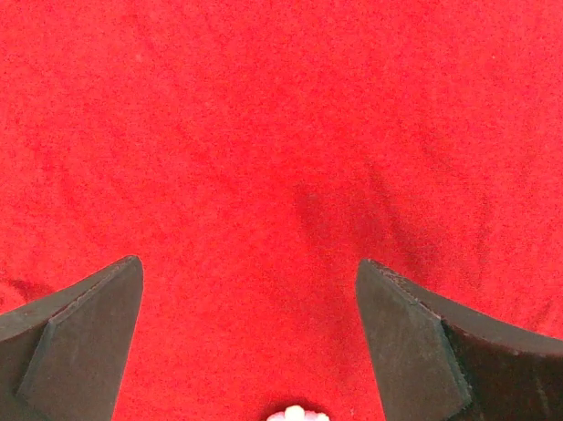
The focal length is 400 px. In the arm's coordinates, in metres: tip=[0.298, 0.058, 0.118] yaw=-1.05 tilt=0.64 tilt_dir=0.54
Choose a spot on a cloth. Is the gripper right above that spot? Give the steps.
Cloth: at (252, 141)
Going straight down, the gripper lands at: (252, 209)
Error right in the image: about 0.000 m
Error up in the image: about 0.042 m
Image right, in the arm's axes = (cos(yaw), sin(yaw)) = (cos(-1.05), sin(-1.05)) = (0.498, -0.867)
Image up, in the arm's axes = (-sin(yaw), cos(yaw)) = (0.867, 0.498)
Move = error right * image right + error up * image up = 0.000 * (0.498, -0.867) + 0.042 * (0.867, 0.498) = (0.036, 0.021) m
Goal = tip + move = (0.298, 0.058) + (0.036, 0.021) = (0.334, 0.079) m
Distance to move = sqrt(0.036^2 + 0.021^2) = 0.042 m
Lined up (within 0.02 m)? 0.042 >= 0.02, so no
